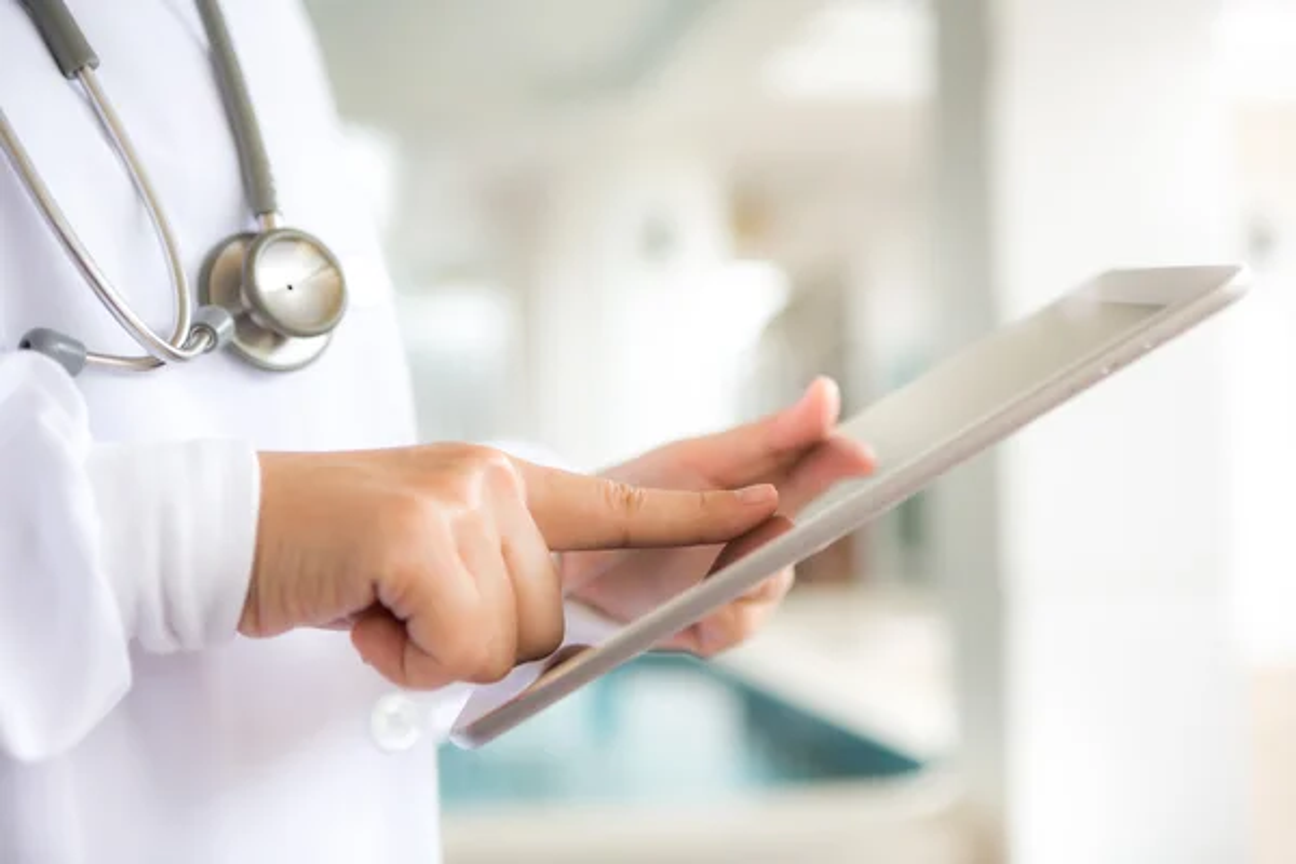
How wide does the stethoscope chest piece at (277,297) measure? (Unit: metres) 0.041
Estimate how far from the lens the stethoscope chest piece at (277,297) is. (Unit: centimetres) 58.2
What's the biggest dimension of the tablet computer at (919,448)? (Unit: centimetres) 23.9
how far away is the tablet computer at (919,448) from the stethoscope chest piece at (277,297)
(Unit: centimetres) 18.5
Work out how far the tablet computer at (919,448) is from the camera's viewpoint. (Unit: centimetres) 54.6
